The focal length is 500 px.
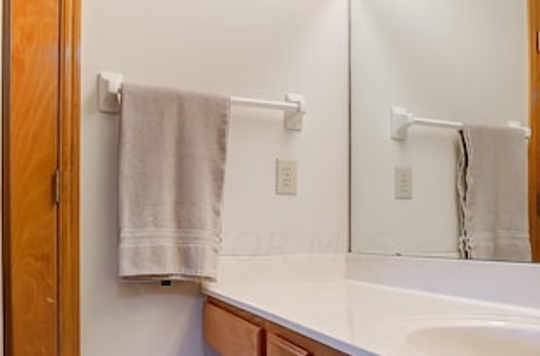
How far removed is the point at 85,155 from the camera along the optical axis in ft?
4.87

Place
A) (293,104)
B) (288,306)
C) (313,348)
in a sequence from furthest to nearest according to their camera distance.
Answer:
(293,104), (288,306), (313,348)

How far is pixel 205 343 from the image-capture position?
5.02ft

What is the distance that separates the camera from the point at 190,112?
4.95 feet

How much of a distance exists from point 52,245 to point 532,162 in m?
1.28

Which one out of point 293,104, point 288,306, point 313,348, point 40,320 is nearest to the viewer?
point 313,348

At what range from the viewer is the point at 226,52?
167 cm

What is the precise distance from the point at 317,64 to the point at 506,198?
817mm

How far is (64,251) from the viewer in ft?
4.68

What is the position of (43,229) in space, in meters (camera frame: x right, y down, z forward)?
(-0.64, 0.15, 1.44)

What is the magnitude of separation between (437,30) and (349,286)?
2.59 feet

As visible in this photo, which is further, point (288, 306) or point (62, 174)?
point (62, 174)

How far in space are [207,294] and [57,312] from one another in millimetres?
429

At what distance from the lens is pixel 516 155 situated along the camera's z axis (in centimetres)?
121

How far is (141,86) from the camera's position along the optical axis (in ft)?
4.85

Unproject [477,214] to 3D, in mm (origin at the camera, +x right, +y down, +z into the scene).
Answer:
(545, 98, 1305)

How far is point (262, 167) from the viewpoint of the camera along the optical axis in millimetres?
1656

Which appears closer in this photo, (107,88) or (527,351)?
(527,351)

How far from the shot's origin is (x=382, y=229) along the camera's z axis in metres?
1.61

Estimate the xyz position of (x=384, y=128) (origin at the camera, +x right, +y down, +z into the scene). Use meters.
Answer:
(0.37, -0.15, 1.66)

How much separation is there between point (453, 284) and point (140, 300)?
0.90 metres

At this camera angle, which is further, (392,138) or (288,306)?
(392,138)

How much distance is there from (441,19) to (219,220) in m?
0.86
